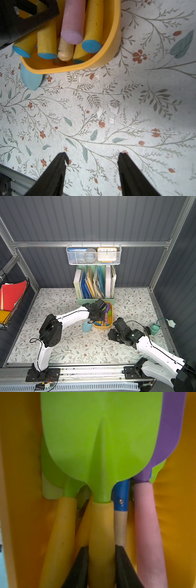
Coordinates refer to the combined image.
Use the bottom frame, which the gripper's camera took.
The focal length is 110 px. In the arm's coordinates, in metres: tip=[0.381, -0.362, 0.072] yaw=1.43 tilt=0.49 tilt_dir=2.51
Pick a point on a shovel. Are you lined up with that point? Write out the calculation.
Shovel: pixel (101, 443)
Spot straight below the gripper: (100, 551)
Error right in the picture ≈ -0.002 m
Error up in the picture ≈ 0.080 m
Picture right, in the arm's axes = (cos(yaw), sin(yaw)) = (cos(1.43), sin(1.43)) = (0.140, 0.990)
Picture up, in the arm's axes = (-sin(yaw), cos(yaw)) = (-0.990, 0.140)
Move = error right · picture right + error up · picture up = -0.002 · (0.140, 0.990) + 0.080 · (-0.990, 0.140) = (-0.079, 0.009) m
Target = tip + move = (0.381, -0.362) + (-0.079, 0.009) = (0.302, -0.353) m
Distance to move = √((-0.079)² + 0.009²) = 0.080 m
Lined up (within 0.02 m)? 0.080 ≥ 0.02, so no
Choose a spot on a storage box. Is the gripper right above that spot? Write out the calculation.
Storage box: pixel (15, 493)
Spot straight below the gripper: (100, 551)
Error right in the picture ≈ -0.061 m
Error up in the picture ≈ 0.049 m
Picture right, in the arm's axes = (cos(yaw), sin(yaw)) = (cos(1.43), sin(1.43)) = (0.140, 0.990)
Picture up, in the arm's axes = (-sin(yaw), cos(yaw)) = (-0.990, 0.140)
Move = error right · picture right + error up · picture up = -0.061 · (0.140, 0.990) + 0.049 · (-0.990, 0.140) = (-0.057, -0.054) m
Target = tip + move = (0.381, -0.362) + (-0.057, -0.054) = (0.324, -0.416) m
Distance to move = √((-0.057)² + (-0.054)²) = 0.079 m
Lined up (within 0.02 m)? 0.079 ≥ 0.02, so no
